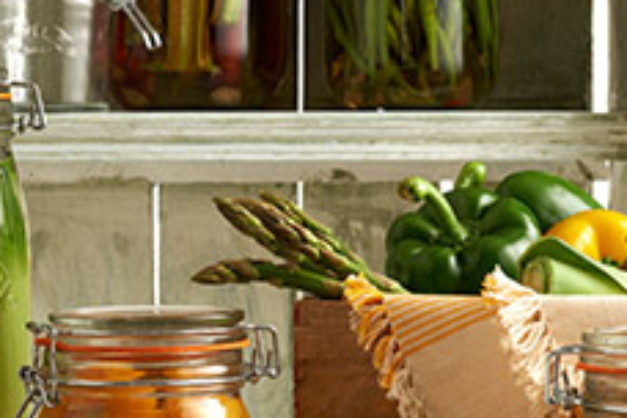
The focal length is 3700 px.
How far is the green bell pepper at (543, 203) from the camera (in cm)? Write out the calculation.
Edge pixels: (495, 187), (602, 207)
Real size ≈ 5.8 cm
Size in pixels = √((602 − 495)² + (207 − 187)²) = 109 px
Distance = focal length × real size ÷ size in pixels = 3700 × 5.8 ÷ 109 = 196.9 cm
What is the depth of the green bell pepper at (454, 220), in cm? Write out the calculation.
Edge pixels: (386, 232), (541, 231)
Real size ≈ 8.0 cm
Size in pixels = √((541 − 386)² + (232 − 231)²) = 155 px
Distance = focal length × real size ÷ size in pixels = 3700 × 8.0 ÷ 155 = 191.0 cm
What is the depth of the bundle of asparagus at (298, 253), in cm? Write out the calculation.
Edge pixels: (200, 269), (403, 293)
Real size ≈ 10.4 cm
Size in pixels = √((403 − 200)² + (293 − 269)²) = 204 px
Distance = focal length × real size ÷ size in pixels = 3700 × 10.4 ÷ 204 = 188.6 cm
